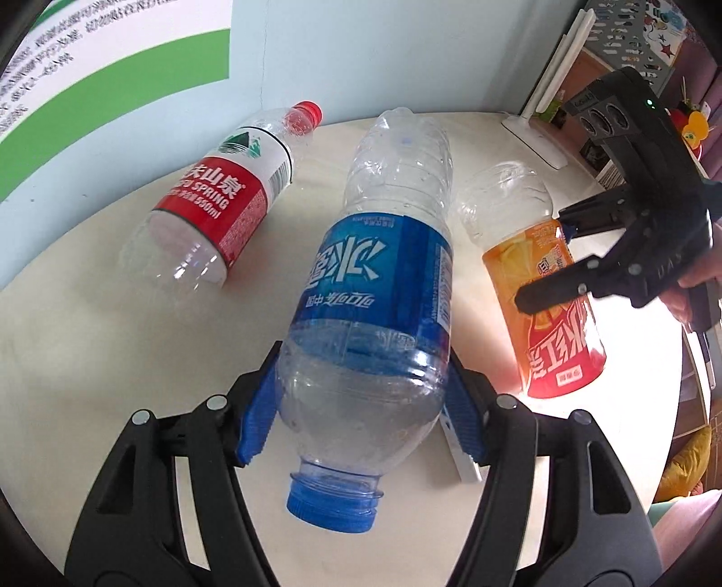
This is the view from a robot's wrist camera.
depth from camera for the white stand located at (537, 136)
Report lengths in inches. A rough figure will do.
16 inches
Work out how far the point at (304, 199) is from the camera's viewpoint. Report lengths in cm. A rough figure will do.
21 centimetres
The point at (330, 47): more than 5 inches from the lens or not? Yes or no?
yes
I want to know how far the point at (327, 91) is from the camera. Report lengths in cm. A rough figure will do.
27 centimetres
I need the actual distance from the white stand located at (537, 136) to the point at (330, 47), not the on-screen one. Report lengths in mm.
411 millimetres
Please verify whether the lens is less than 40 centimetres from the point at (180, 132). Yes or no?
yes
